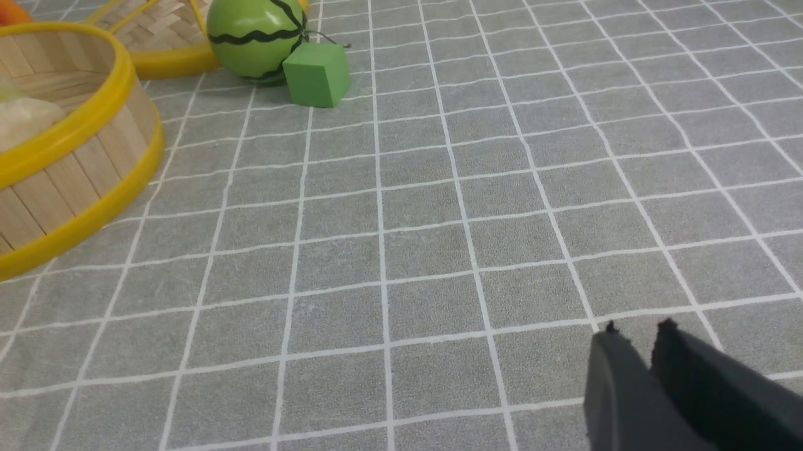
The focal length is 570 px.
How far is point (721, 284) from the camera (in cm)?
27.2
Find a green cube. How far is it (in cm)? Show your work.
Pixel: (316, 64)
Opposite edges: (285, 75), (349, 75)
Size in pixels = 349 - 285 = 64 px
Actual size ≈ 4.9 cm
Distance = focal length · actual size / size in pixels = 570 · 4.9 / 64 = 43.6 cm
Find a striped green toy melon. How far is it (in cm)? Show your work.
Pixel: (255, 27)
Opposite edges: (210, 42), (302, 42)
Size in pixels = 302 - 210 = 92 px
Actual size ≈ 6.7 cm
Distance = focal length · actual size / size in pixels = 570 · 6.7 / 92 = 41.5 cm
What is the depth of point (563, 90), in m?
0.412
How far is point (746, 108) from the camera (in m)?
0.372
